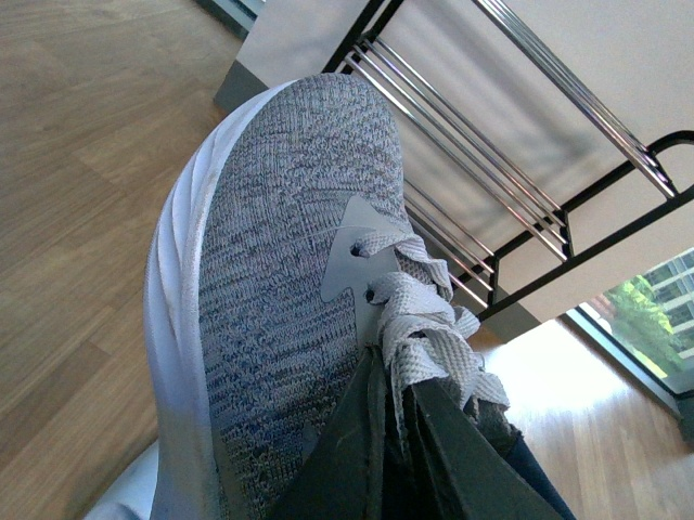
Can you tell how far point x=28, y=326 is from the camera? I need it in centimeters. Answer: It's 53.0 centimeters away.
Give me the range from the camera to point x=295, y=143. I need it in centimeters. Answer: About 13.8 centimeters.
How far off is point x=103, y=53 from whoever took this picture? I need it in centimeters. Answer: Close to 89.7 centimeters.
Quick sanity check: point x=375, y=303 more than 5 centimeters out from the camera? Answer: yes
